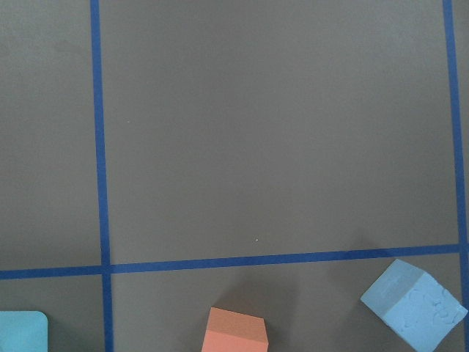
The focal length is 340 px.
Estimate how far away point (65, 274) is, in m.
0.373
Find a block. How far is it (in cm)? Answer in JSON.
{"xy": [406, 297], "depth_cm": 31.9}
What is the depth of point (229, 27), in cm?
37.8
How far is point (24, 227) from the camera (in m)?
0.373
